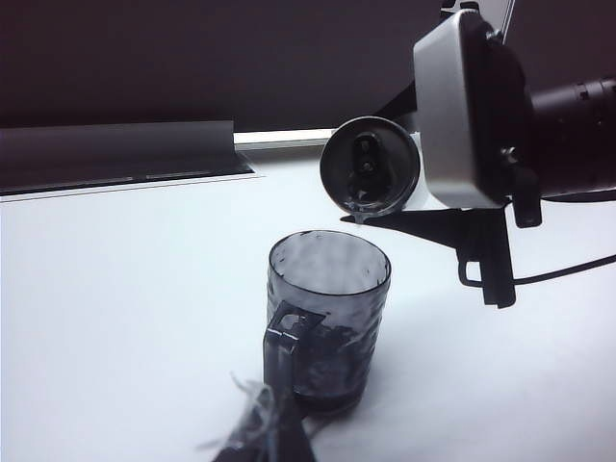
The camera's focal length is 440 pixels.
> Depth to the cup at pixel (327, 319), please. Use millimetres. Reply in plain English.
Approximately 244 mm.
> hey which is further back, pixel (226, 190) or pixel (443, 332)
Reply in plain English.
Pixel (226, 190), I'd say.
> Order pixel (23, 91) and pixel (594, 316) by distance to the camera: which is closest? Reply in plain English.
It's pixel (594, 316).
